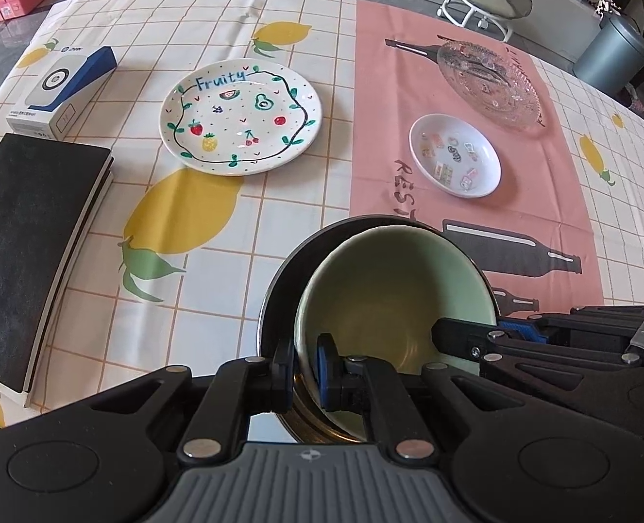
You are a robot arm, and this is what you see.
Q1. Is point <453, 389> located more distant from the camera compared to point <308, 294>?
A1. no

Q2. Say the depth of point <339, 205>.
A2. 285 mm

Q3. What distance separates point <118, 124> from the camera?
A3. 283 mm

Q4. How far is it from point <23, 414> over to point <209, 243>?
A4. 206 mm

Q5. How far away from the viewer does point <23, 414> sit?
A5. 185 mm

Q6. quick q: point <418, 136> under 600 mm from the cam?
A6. yes

